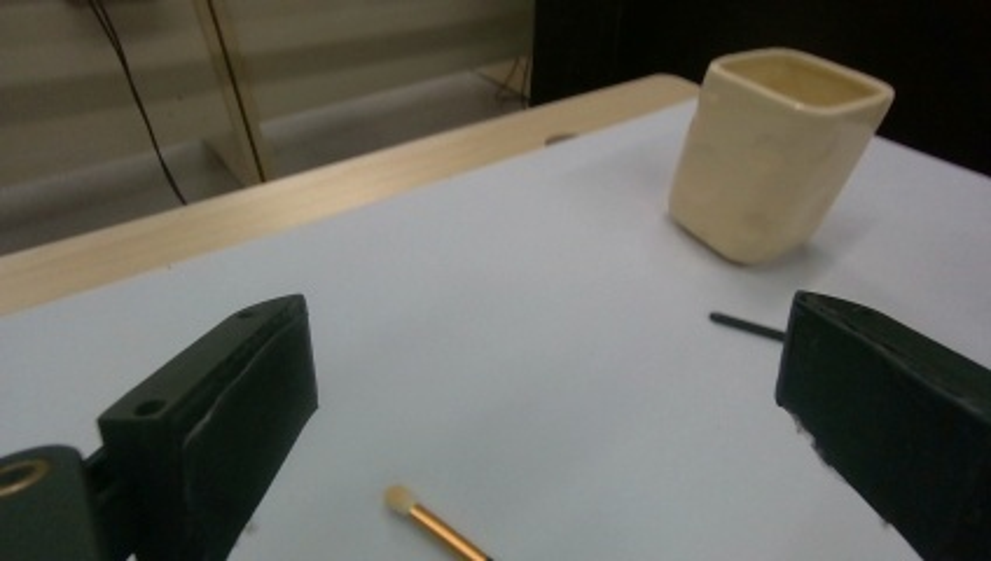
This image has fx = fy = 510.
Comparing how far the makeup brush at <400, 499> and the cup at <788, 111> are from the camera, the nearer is the makeup brush.
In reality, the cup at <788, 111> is 98 millimeters wide.
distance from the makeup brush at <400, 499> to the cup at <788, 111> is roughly 269 millimeters
